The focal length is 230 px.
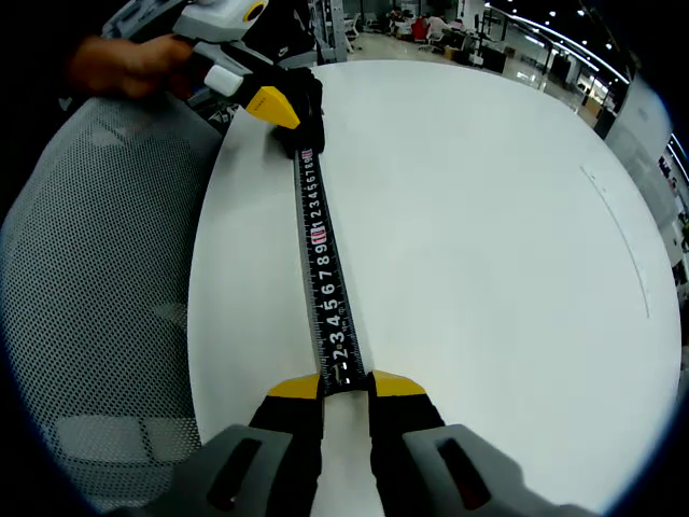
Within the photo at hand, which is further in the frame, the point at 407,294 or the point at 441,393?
the point at 407,294

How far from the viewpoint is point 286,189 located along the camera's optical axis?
0.639ft

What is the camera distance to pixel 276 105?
0.480 ft

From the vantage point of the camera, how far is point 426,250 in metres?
0.16

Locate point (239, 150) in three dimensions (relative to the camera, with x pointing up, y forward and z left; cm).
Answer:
(14.6, 23.6, 13.7)

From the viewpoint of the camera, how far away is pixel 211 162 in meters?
0.25

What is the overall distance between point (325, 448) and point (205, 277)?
0.16 metres

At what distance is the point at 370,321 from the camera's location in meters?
0.14

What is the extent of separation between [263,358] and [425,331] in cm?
10.7

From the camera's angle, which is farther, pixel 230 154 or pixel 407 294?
pixel 230 154

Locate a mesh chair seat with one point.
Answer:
[96, 281]

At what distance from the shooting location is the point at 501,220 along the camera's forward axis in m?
0.17

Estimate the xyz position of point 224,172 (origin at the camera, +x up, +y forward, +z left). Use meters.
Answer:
(0.108, 0.219, 0.143)

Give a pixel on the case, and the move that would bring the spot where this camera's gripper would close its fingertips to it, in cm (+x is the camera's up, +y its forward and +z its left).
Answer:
(303, 96), offset (22.0, 4.0, 4.6)

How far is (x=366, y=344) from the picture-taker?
0.440 ft

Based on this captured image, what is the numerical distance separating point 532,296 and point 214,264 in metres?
0.26

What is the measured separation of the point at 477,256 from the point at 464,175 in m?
0.09

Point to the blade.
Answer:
(320, 270)

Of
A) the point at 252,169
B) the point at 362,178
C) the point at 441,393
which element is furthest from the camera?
the point at 252,169

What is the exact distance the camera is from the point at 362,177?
19.4 centimetres
